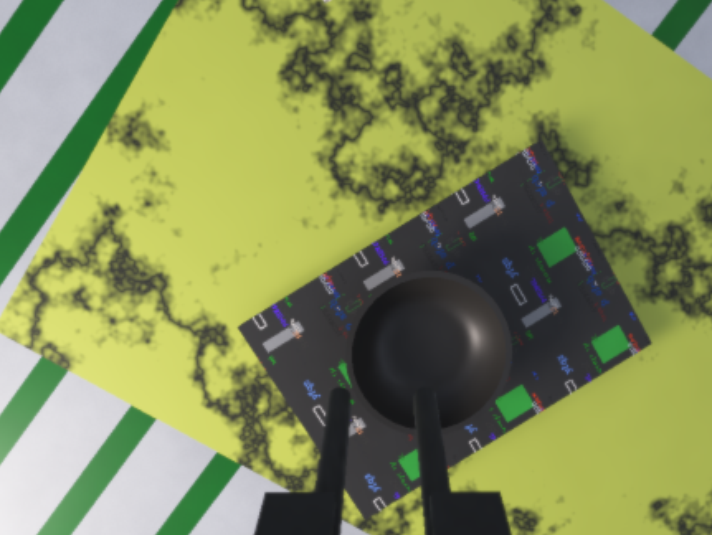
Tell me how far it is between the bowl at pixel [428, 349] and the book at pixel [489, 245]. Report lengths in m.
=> 0.060
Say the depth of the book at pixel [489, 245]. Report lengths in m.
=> 0.273
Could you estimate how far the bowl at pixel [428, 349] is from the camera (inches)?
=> 10.7
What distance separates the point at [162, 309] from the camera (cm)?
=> 28.2
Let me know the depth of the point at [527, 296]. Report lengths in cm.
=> 27.5
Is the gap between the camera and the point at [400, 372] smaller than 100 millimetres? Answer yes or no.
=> No
